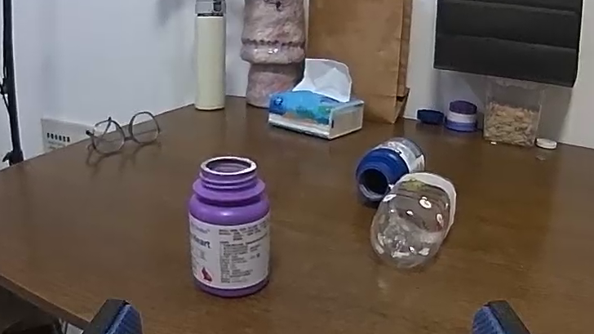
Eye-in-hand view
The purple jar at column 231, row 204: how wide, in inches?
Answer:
2.3 in.
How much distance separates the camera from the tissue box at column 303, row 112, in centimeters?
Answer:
82.4 cm.
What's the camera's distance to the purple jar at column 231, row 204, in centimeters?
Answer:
36.0 cm.
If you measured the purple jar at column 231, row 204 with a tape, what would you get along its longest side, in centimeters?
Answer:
10.8 cm.
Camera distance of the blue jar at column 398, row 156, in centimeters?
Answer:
54.8 cm.
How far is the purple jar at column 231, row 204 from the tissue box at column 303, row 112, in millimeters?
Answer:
481 mm.
